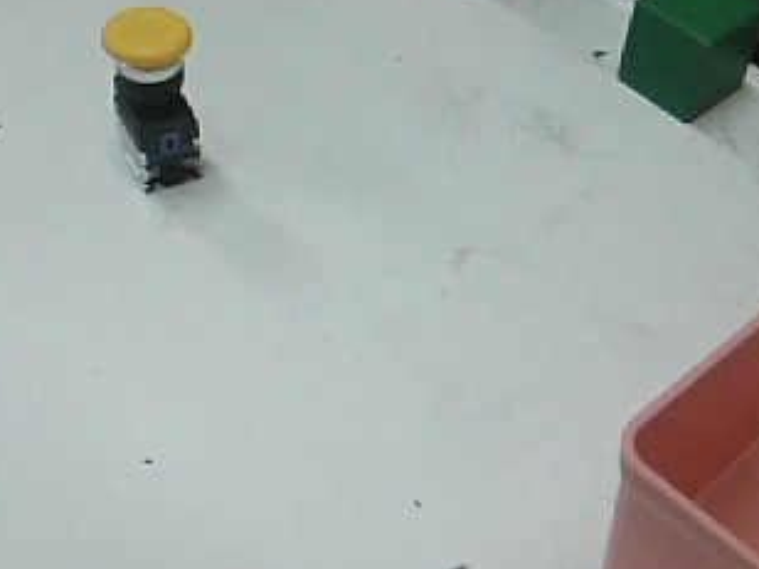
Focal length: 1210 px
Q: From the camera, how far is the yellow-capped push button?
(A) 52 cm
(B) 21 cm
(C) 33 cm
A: (A)
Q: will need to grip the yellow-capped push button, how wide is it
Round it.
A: 4 cm
